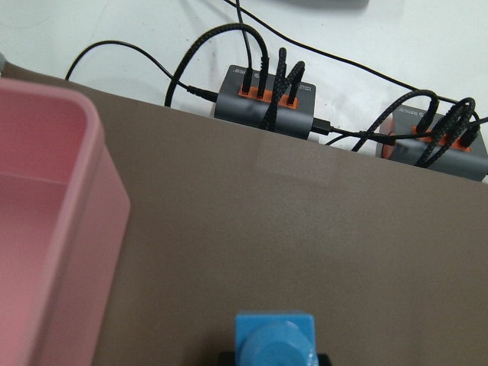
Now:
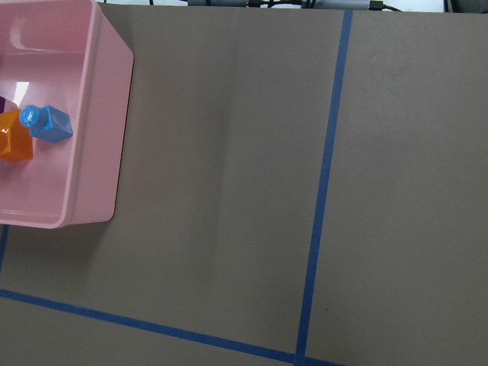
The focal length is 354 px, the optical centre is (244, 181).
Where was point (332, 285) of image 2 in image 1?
out of view
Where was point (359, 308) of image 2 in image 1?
out of view
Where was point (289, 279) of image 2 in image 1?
out of view
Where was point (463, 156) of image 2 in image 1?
out of view
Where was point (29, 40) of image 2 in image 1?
out of view
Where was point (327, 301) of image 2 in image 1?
out of view
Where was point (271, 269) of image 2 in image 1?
out of view
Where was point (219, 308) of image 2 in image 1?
out of view
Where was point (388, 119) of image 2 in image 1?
out of view
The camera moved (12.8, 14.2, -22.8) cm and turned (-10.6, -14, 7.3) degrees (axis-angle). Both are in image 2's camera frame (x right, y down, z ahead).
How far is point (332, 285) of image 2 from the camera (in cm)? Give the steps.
Same point in image 1: out of view, so can't triangulate
Estimated depth ≈ 38.2 cm
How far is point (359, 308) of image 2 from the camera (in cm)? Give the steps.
Same point in image 1: out of view, so can't triangulate
Estimated depth ≈ 37.4 cm
